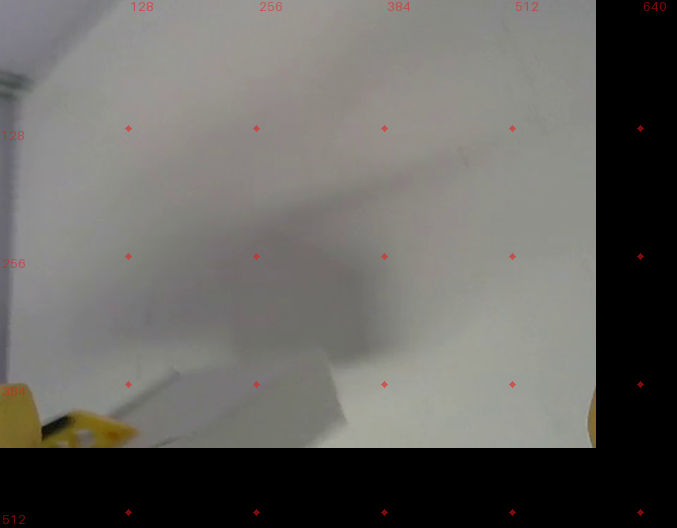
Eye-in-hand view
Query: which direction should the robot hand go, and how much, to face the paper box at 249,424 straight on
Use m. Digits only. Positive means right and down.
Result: -0.023, +0.114
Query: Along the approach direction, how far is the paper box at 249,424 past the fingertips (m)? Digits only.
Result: 0.093
